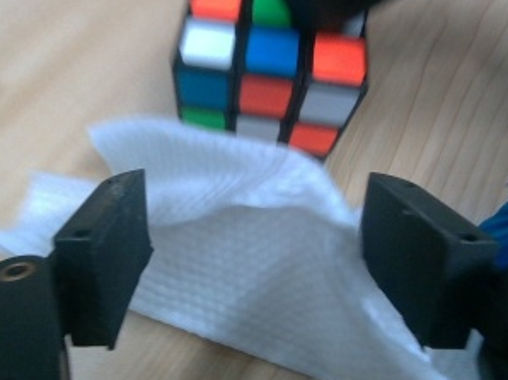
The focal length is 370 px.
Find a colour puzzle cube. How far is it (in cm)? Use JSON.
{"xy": [270, 77], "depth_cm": 10.1}
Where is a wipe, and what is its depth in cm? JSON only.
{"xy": [258, 282], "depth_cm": 11.0}
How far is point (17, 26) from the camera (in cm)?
18.1
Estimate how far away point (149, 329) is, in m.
0.12
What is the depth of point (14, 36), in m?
0.18
